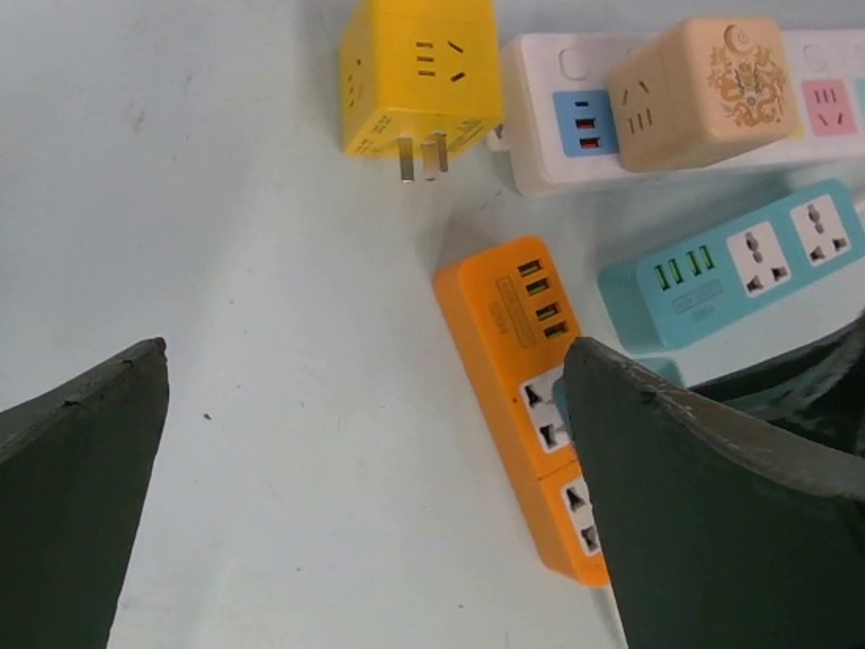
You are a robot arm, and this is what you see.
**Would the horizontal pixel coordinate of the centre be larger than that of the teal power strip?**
No

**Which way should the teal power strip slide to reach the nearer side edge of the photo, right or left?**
Right

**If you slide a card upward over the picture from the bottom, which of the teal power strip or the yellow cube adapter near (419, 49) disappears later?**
The yellow cube adapter

